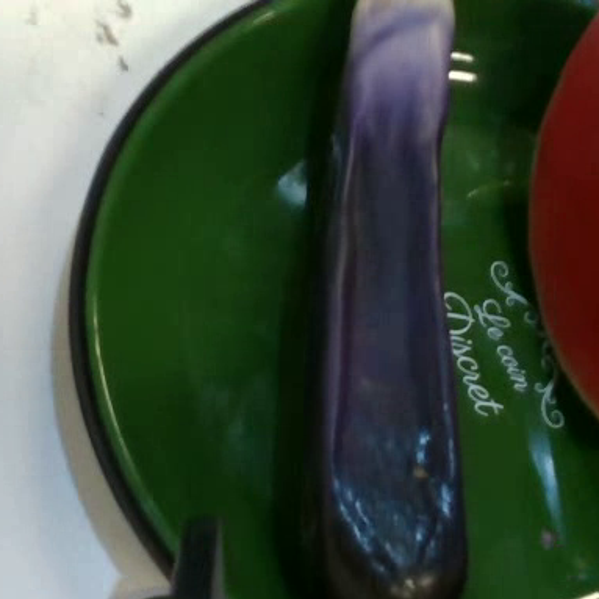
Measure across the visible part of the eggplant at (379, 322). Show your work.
True span ≈ 3.4 cm
Endpoints: (313, 322), (446, 322)
Span in pixels = 446 - 313 = 133 px
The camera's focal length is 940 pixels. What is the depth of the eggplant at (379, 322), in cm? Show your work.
Distance from the camera = focal length * true span / span in pixels = 940 * 3.4 / 133 = 24.0 cm
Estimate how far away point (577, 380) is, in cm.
26.9
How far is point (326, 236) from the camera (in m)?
0.256
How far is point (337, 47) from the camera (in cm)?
28.8
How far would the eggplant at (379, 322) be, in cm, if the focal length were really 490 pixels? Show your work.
Distance from the camera = focal length * true span / span in pixels = 490 * 3.4 / 133 = 12.5 cm
